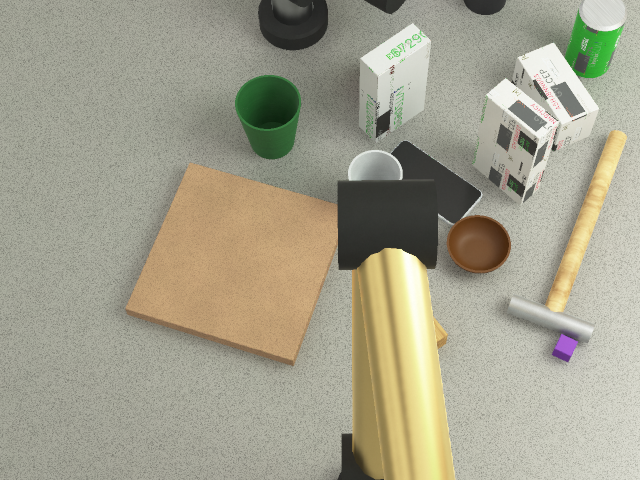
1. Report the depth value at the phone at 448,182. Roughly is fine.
Approximately 1.6 metres.
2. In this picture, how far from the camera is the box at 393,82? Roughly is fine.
Estimated at 1.5 metres.
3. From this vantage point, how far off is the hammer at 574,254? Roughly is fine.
1.5 metres or so.
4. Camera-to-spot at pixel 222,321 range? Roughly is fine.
I'd estimate 1.5 metres.
